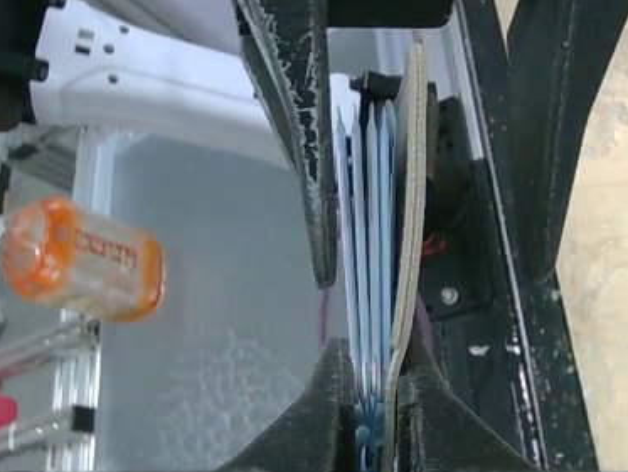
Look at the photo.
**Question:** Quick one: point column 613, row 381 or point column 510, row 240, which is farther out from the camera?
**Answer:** point column 510, row 240

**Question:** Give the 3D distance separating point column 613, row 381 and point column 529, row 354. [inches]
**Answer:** 2.6 in

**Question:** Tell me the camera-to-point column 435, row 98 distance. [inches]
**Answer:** 23.3 in

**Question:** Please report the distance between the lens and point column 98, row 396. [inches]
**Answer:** 30.5 in

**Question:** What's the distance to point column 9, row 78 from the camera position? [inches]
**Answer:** 15.3 in

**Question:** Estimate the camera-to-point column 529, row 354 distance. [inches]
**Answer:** 18.7 in

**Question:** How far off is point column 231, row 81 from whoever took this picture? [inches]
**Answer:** 16.9 in

